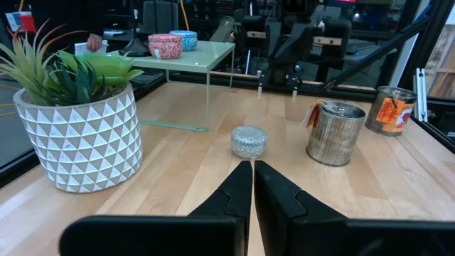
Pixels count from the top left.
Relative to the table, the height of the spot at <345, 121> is 8.2 centimeters.
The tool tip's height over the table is 15.6 centimeters.
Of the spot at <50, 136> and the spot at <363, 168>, the spot at <363, 168> is lower.
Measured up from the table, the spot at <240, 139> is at 3.5 centimeters.
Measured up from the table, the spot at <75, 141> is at 8.0 centimeters.
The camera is 22.5 centimeters above the table.
